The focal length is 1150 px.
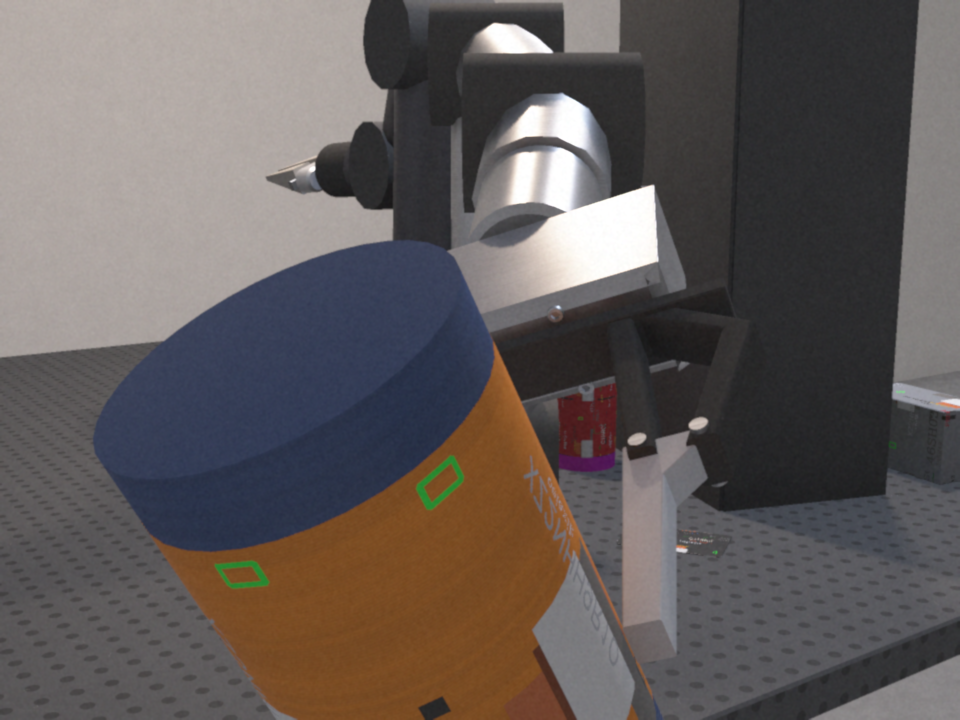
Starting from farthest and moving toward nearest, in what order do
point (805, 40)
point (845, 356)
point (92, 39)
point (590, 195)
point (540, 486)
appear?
point (92, 39) > point (845, 356) > point (805, 40) > point (590, 195) > point (540, 486)

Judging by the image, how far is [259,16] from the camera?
3.30 metres

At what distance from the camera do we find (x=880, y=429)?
3.485 ft

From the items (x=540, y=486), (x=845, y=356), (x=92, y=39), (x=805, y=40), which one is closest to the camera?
(x=540, y=486)

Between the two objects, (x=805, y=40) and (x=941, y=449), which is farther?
(x=941, y=449)

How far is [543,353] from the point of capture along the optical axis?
0.34 m

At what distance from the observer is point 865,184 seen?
1011 millimetres

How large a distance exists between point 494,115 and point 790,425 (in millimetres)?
643

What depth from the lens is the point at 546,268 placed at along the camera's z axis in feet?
1.15

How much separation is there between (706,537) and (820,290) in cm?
24.4

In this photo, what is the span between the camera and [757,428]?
1023 millimetres

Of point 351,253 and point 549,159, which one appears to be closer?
point 351,253

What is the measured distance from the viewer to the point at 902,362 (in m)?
5.21

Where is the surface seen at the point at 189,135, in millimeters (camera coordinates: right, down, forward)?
(-817, -632, 3245)

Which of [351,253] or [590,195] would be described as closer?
[351,253]

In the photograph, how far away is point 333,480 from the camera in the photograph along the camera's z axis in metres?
0.17

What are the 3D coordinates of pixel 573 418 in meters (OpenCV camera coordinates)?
(0.093, 0.058, 1.145)

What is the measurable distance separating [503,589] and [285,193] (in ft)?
10.94

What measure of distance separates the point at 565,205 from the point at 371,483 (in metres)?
0.23

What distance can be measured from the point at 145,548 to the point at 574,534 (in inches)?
30.95

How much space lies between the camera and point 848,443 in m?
1.05

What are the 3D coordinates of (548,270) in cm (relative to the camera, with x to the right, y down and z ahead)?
(2.1, -2.7, 35.0)

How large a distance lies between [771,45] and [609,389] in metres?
0.36
